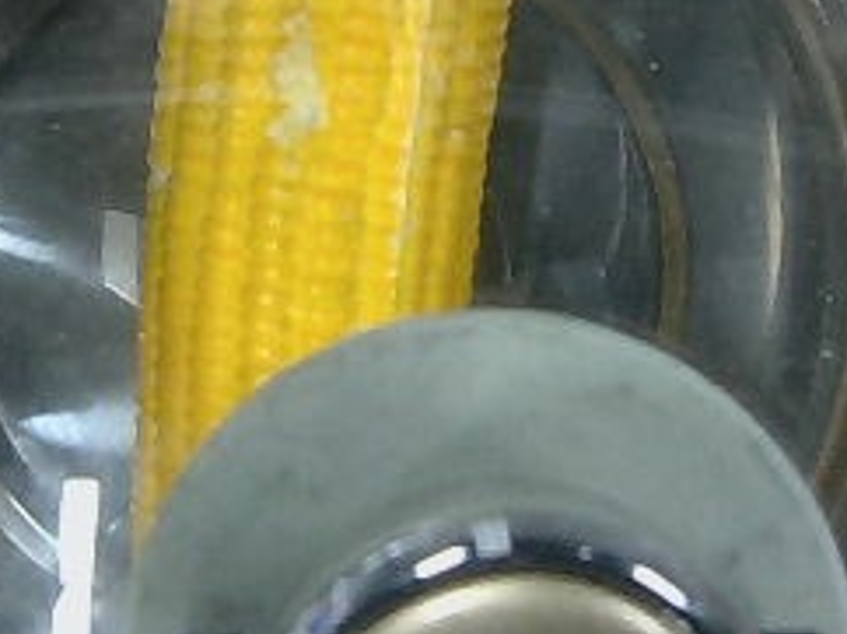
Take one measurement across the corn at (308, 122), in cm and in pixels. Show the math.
Physical span ≈ 4.8 cm
Edge pixels: (157, 108), (488, 139)
Span in the image = √((488 - 157)² + (139 - 108)²) = 332 px
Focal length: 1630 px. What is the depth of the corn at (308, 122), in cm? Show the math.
Depth = focal length × physical span / span in the image = 1630 × 4.8 / 332 = 23.6 cm
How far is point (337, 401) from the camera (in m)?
0.146
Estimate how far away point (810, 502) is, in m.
0.146
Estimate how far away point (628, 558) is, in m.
0.126
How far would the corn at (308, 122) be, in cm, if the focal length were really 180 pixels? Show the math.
Depth = focal length × physical span / span in the image = 180 × 4.8 / 332 = 2.6 cm
